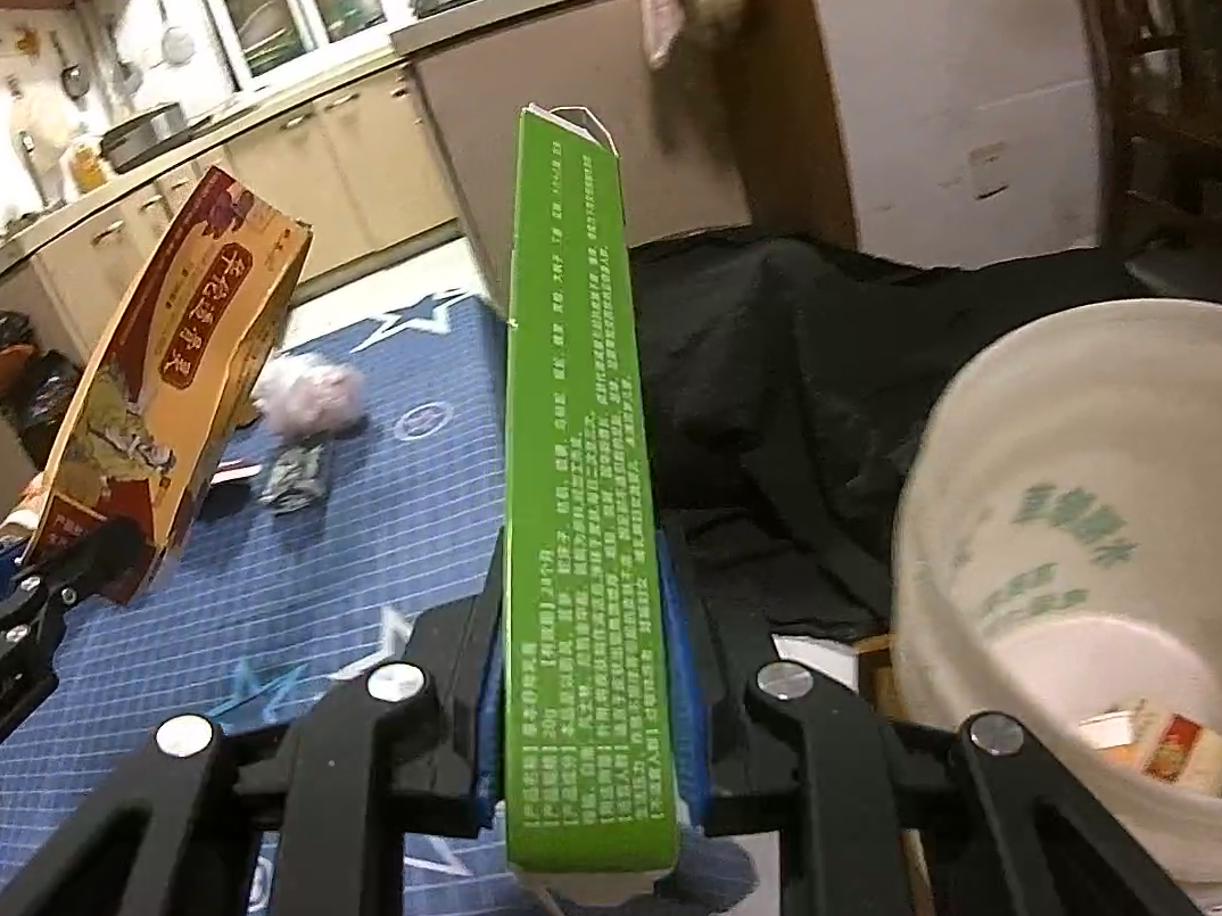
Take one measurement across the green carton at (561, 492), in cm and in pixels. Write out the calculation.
Real size ≈ 2.2 cm
Endpoints: (505, 492), (651, 492)
Apparent size = 651 - 505 = 146 px
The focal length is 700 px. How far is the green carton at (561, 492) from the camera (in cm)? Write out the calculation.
Depth = focal length · real size / apparent size = 700 · 2.2 / 146 = 10.5 cm
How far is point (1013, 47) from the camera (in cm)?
95.6
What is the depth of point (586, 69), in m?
1.098
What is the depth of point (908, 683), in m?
0.203
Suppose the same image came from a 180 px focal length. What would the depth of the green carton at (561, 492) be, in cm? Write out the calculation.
Depth = focal length · real size / apparent size = 180 · 2.2 / 146 = 2.7 cm
